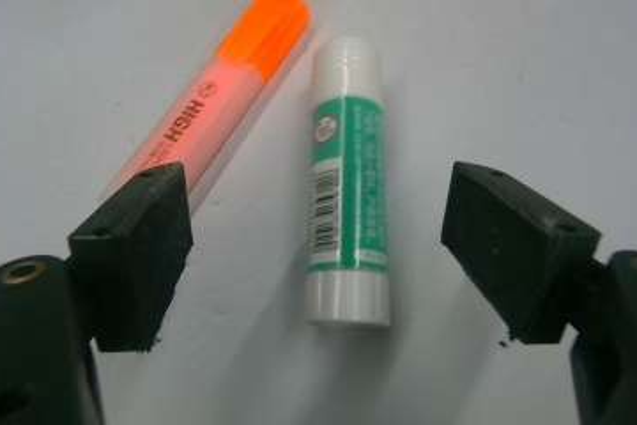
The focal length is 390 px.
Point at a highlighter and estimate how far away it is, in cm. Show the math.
Pixel: (214, 107)
Edges: (188, 88), (235, 125)
Size in the image = sqrt((235 - 188)**2 + (125 - 88)**2) = 60 px
Physical size ~ 2.3 cm
Distance from the camera = focal length * physical size / size in the image = 390 * 2.3 / 60 = 14.9 cm
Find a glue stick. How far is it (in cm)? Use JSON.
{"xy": [347, 186], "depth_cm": 11.5}
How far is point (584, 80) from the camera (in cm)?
14.6
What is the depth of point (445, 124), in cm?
14.6
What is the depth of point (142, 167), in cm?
13.7
